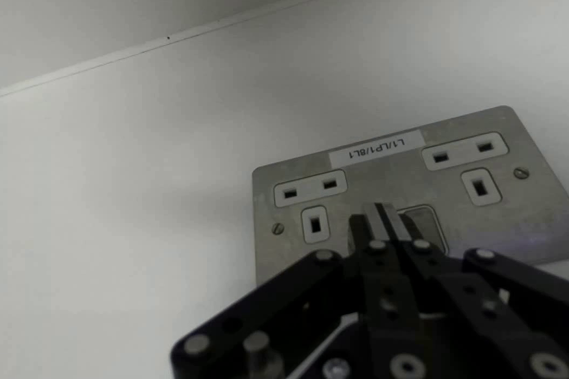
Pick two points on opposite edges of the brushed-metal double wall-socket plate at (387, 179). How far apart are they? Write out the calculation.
Actual size ≈ 14.8 cm
Edge pixels: (253, 203), (560, 182)
Size in pixels = √((560 − 253)² + (203 − 182)²) = 308 px
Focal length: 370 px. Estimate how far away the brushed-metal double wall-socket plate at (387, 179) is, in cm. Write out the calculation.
Distance from the camera = focal length × actual size / size in pixels = 370 × 14.8 / 308 = 17.8 cm
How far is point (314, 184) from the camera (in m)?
0.200
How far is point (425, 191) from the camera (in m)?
0.181
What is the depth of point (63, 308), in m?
0.198
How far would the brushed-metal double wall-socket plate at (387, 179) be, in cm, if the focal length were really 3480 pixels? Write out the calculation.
Distance from the camera = focal length × actual size / size in pixels = 3480 × 14.8 / 308 = 167.2 cm
